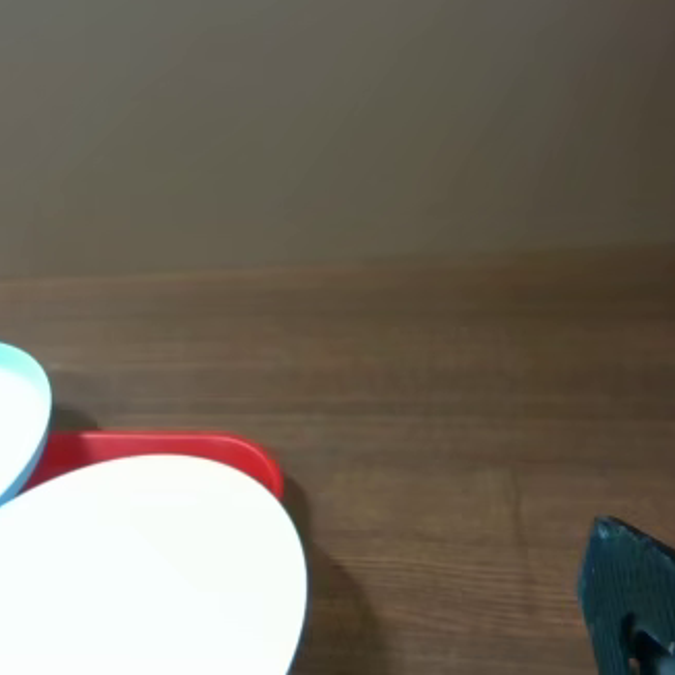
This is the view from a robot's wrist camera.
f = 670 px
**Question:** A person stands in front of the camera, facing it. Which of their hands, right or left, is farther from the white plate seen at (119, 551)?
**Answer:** Left

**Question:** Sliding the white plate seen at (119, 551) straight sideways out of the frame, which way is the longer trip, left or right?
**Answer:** Right

